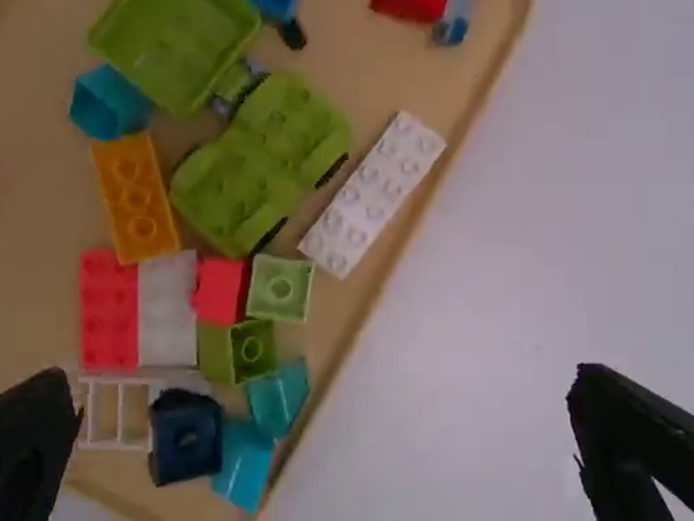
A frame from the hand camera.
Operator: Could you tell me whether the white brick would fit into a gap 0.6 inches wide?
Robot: no
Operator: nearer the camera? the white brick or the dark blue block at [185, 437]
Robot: the dark blue block
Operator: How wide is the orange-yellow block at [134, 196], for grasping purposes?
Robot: 1.3 inches
